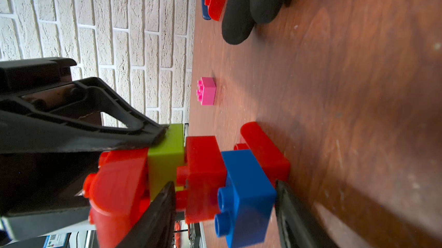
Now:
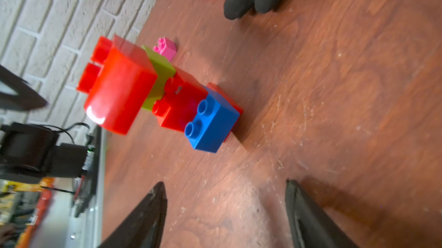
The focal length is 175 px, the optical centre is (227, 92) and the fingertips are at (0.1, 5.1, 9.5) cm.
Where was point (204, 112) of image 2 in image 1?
[224, 208]
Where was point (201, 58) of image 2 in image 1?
[235, 90]
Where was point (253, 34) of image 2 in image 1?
[273, 47]
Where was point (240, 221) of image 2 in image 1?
out of view
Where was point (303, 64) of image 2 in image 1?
[360, 81]
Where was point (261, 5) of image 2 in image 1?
[260, 16]
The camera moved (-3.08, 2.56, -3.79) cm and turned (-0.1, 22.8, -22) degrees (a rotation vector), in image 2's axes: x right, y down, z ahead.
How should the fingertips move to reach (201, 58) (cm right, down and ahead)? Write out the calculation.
Same point in image 1: (235, 90)
Lens distortion: small
Without the rotation = (235, 90) rotated by (0.1, -22.8, 22) degrees = (165, 79)
Parallax in x = 165 - 201 = -36 px
Pixels from centre = 165 - 227 = -62 px
Depth = (focal length * move right - pixels from centre * move ahead) / parallax = (175 * (-3.08) - (-62) * (-3.79)) / (-36) = (-539 - 234.98) / (-36) = -773.98 / (-36) = 21.5 cm
Right of the camera ≈ -3.2 cm
Down from the camera ≈ -3.9 cm
Offset = (right, down, depth) - fingertips = (-3.2, -3.9, 21.5) - (0.1, 5.1, 9.5) = (-3.3, -9.0, 12.0) cm
Between the fingers? no
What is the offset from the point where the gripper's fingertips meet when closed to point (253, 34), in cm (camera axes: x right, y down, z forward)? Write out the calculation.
Same point in image 1: (273, 47)
Lens distortion: small
Without the rotation = (273, 47) rotated by (0.1, -22.8, 22) degrees = (217, 55)
Parallax in x = 217 - 253 = -36 px
Pixels from centre = 217 - 227 = -10 px
Depth = (focal length * move right - pixels from centre * move ahead) / parallax = (175 * (-3.08) - (-10) * (-3.79)) / (-36) = (-539 - 37.9) / (-36) = -576.9 / (-36) = 16.0 cm
Right of the camera ≈ 2.4 cm
Down from the camera ≈ -5.0 cm
Offset = (right, down, depth) - fingertips = (2.4, -5.0, 16.0) - (0.1, 5.1, 9.5) = (2.3, -10.1, 6.5) cm
Between the fingers? no
